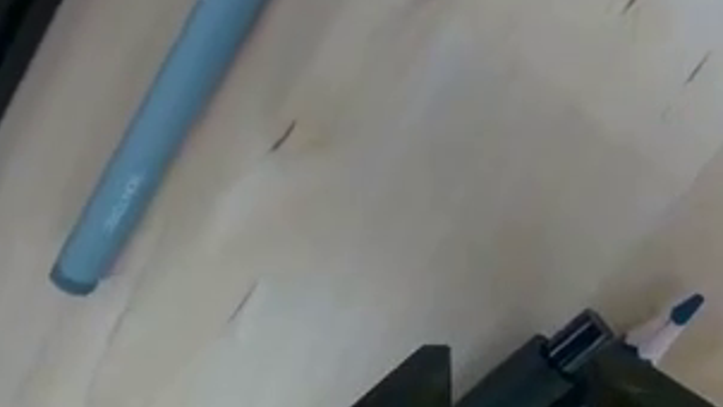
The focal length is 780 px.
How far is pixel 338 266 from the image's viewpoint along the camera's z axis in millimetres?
131

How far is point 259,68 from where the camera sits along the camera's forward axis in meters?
0.127

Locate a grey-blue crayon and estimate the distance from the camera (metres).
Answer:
(197,53), 0.124 metres

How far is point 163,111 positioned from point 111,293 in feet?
0.120

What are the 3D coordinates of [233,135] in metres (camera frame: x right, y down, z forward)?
(-0.020, -0.011, 0.131)

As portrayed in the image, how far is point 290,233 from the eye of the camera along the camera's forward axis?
132 millimetres

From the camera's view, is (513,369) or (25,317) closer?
(513,369)

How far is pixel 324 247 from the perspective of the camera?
0.131 metres

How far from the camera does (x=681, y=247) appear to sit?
0.386 ft

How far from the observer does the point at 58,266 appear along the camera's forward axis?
0.137 meters

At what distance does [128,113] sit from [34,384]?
56 mm

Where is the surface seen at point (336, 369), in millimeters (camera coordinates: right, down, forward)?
(-4, 29, 136)

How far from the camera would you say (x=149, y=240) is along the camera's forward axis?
138 millimetres

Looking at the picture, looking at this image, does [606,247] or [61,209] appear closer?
[606,247]

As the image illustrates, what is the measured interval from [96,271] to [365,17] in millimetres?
63

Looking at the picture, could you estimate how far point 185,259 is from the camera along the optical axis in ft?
0.452
